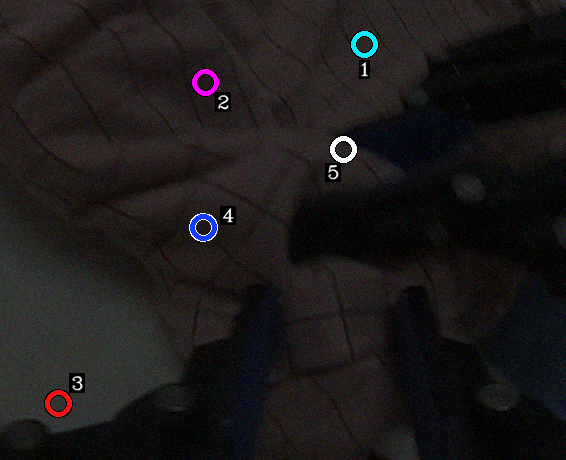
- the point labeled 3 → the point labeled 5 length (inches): 4
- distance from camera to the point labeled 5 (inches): 5
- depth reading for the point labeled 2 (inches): 5
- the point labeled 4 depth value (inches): 5
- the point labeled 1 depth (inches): 8
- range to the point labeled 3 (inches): 5
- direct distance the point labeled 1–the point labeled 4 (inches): 5
